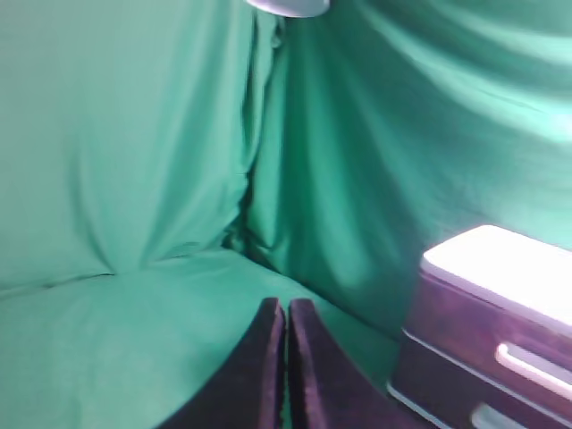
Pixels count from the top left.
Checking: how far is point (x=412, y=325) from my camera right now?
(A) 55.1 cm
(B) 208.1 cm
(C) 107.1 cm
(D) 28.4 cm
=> A
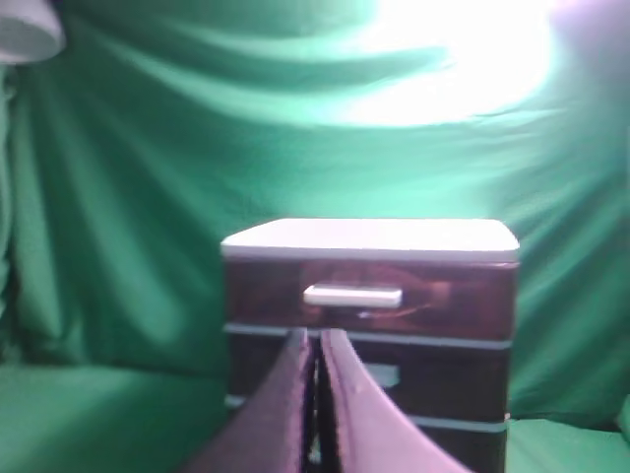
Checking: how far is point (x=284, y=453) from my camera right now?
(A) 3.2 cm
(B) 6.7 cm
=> B
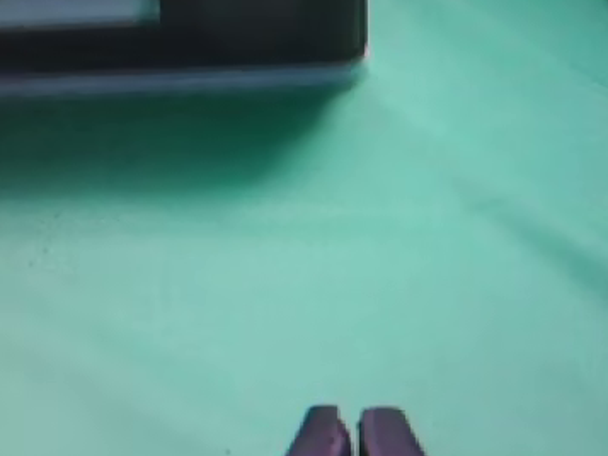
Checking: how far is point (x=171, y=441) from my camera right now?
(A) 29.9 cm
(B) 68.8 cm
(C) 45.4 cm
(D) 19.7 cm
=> A
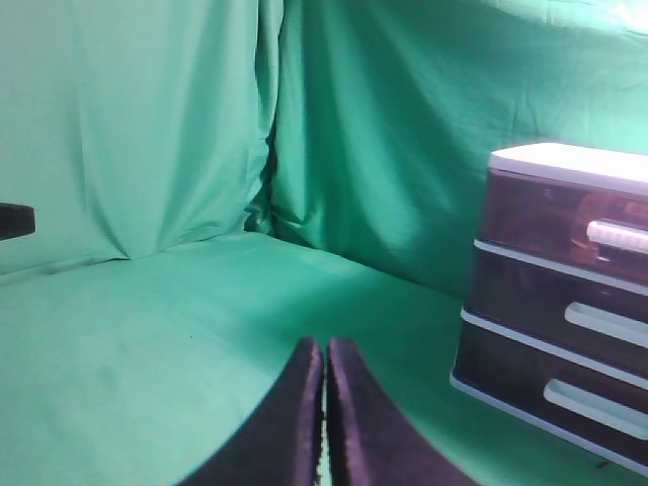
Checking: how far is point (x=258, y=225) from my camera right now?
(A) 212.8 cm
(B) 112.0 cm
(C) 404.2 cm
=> B
